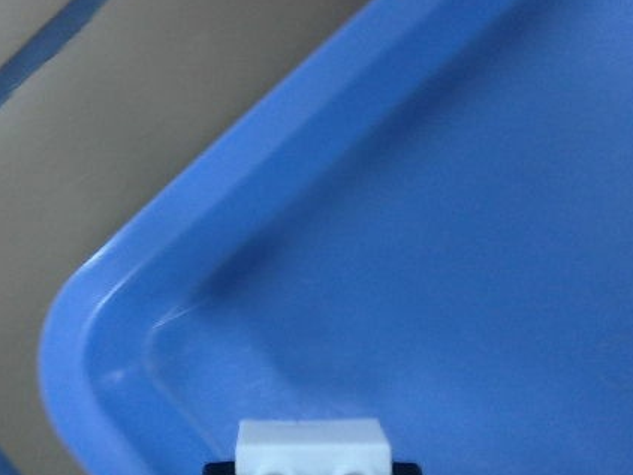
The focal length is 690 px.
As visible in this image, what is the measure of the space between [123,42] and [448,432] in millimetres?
149

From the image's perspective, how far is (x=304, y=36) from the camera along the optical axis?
0.20 metres

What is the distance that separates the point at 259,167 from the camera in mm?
203

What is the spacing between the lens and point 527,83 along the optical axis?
19.9 cm

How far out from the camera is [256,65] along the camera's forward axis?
204 mm

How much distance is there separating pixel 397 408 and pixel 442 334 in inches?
0.99

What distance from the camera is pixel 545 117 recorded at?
0.20 m

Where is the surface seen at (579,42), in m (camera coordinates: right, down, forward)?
(0.072, -0.054, 0.198)

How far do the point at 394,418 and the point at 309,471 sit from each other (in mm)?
65

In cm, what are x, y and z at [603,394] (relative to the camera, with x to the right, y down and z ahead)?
(8.0, 4.4, 20.1)

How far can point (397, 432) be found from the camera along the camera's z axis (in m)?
0.20

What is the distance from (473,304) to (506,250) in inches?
0.70

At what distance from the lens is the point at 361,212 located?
0.663ft

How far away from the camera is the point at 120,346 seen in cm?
20.7

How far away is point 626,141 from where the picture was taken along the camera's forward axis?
0.651ft

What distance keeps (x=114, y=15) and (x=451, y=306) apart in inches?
5.17

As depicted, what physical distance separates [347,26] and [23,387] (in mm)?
147

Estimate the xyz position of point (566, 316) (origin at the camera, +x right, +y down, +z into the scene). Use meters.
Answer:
(0.070, 0.022, 0.200)
